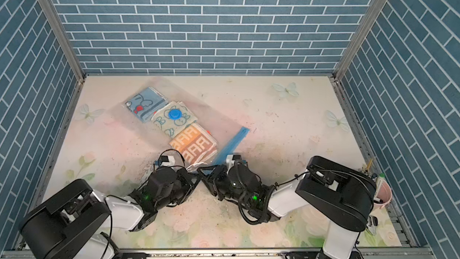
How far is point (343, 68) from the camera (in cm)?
124.8
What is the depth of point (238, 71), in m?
1.259
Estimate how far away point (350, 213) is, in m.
0.466
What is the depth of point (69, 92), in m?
1.204
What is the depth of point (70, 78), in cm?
120.8
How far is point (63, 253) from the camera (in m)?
0.431
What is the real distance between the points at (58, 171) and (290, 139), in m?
0.850
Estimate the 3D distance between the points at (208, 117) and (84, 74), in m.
0.632
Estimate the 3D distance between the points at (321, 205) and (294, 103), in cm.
70.3
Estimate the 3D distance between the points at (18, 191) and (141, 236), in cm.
41.2
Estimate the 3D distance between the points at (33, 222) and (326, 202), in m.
0.508
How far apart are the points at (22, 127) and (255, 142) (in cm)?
78.9
